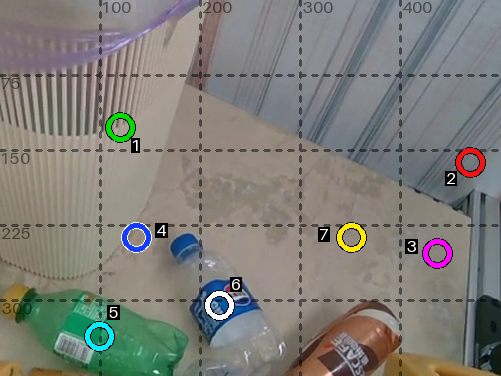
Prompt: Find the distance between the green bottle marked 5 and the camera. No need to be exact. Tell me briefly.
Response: Estimated at 0.36 m.

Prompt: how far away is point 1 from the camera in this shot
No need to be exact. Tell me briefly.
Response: Roughly 0.32 m.

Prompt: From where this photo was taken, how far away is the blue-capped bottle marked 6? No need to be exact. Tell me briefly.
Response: Maybe 0.42 m.

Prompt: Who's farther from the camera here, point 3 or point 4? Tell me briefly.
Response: I'd go with point 3.

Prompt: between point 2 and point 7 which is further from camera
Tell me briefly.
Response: Point 2 is the farther one.

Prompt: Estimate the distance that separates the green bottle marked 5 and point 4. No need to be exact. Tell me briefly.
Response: Just about 0.16 m.

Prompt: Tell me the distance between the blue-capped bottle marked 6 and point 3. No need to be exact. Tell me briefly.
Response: I get 0.35 m.

